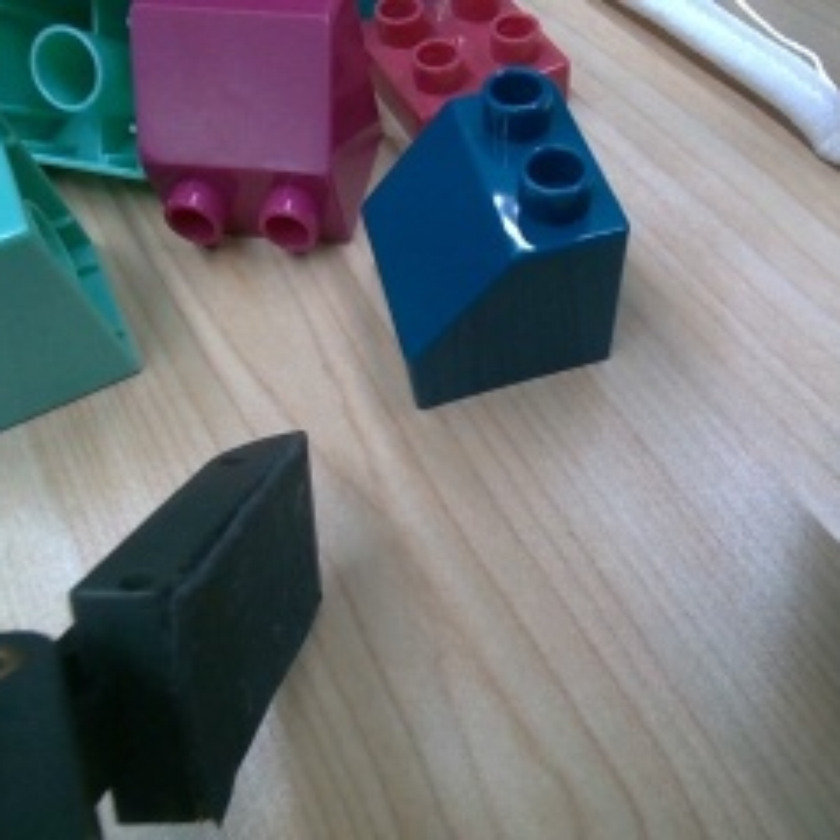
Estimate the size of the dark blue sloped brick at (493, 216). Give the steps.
Actual size ≈ 4.2 cm
Edge pixels: (459, 98), (540, 377)
Apparent size = √((540 - 459)² + (377 - 98)²) = 291 px
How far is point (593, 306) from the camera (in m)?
0.109
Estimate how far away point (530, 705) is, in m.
0.095
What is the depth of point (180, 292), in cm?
12.8
